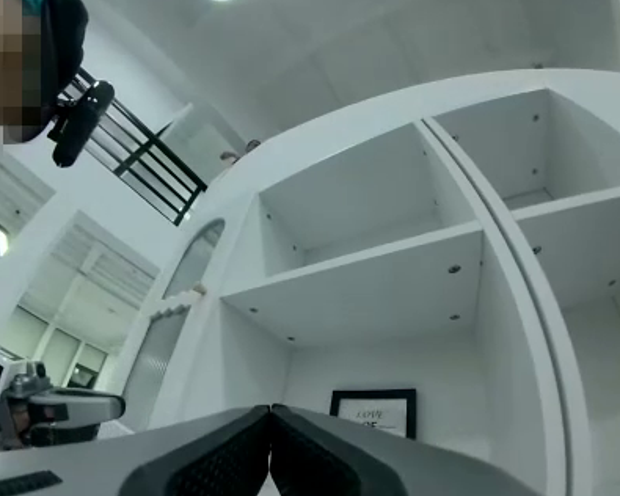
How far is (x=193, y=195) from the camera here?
2549mm

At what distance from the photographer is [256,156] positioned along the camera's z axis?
215.3 centimetres

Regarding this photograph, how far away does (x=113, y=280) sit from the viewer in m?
2.201

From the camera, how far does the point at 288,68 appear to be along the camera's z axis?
10.954ft

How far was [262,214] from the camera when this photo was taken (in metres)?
0.587

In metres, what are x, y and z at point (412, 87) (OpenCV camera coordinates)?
(0.663, -1.029, 1.381)

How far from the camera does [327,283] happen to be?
0.330m

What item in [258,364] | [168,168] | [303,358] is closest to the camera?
[258,364]

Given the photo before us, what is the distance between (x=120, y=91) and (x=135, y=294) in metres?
2.592

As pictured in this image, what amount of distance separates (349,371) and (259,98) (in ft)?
14.068

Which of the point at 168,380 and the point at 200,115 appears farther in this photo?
the point at 200,115

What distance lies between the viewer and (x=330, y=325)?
1.377 ft

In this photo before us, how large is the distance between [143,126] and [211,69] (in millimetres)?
1763

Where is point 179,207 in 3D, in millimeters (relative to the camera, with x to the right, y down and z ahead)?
(-1390, -472, 2345)

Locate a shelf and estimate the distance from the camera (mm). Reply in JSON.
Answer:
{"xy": [366, 270], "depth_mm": 304}

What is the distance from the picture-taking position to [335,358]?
18.21 inches

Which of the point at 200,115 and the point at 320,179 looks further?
the point at 200,115

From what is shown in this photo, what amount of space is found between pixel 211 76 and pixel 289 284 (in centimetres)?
424.6
